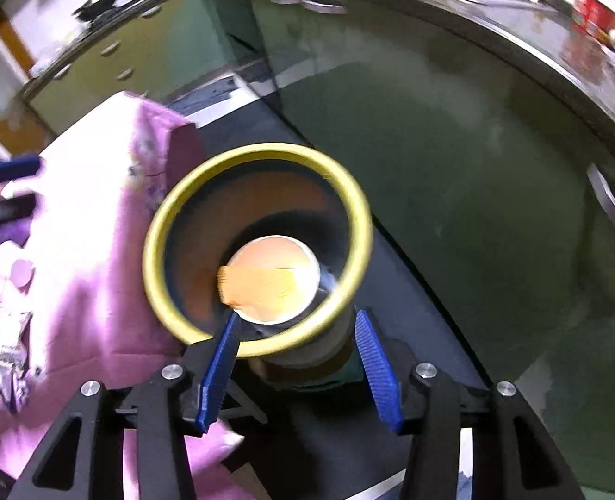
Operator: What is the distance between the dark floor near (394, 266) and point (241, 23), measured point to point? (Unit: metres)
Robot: 1.15 metres.
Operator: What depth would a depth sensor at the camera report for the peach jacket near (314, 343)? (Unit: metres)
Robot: No peach jacket in view.
